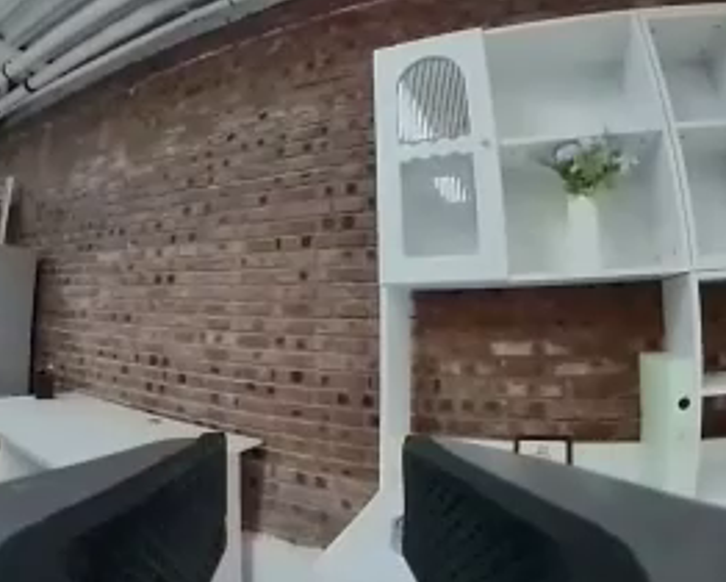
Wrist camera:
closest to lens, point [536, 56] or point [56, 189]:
point [536, 56]
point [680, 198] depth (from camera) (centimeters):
82
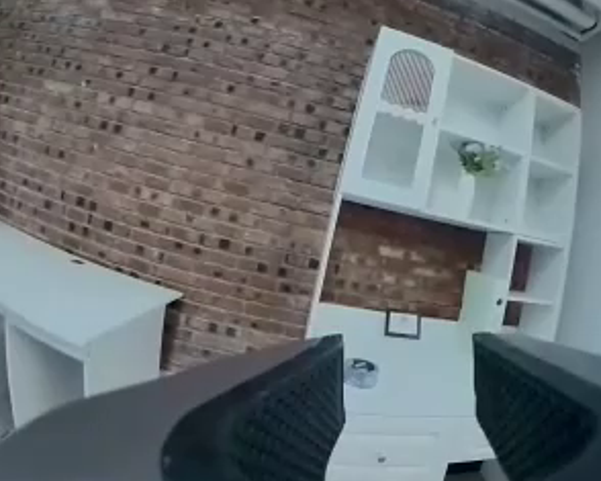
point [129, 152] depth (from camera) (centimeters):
140
